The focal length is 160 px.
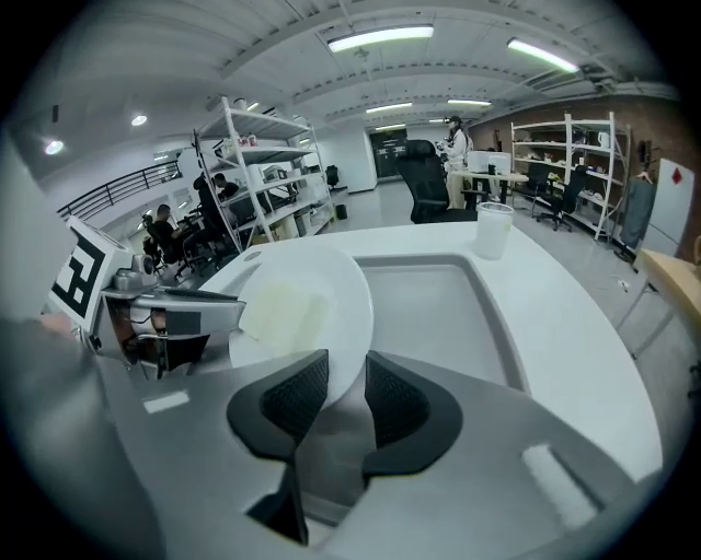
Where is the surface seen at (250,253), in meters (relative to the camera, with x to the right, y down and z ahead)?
(-0.299, -0.063, 0.441)

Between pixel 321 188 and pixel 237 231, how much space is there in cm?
153.3

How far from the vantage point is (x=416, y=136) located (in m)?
4.105

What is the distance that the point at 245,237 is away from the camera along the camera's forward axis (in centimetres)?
173.4

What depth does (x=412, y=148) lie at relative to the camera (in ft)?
3.486

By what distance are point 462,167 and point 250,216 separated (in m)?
2.861

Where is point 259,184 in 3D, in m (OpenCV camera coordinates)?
(-0.895, -0.873, 1.361)

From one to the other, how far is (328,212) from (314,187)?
1.681ft

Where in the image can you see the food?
(278, 311)

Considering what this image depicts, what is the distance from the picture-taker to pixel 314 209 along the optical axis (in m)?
2.393

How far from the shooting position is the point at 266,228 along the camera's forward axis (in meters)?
1.418

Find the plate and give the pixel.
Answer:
(318, 286)

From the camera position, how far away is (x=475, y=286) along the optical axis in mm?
151

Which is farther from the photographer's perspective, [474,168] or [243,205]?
[243,205]

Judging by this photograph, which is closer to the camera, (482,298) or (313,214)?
(482,298)

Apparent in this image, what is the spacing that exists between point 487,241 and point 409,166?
120.9 centimetres

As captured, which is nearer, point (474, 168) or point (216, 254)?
point (474, 168)

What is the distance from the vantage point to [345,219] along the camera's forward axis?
10.078ft

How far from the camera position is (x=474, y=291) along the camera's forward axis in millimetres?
151
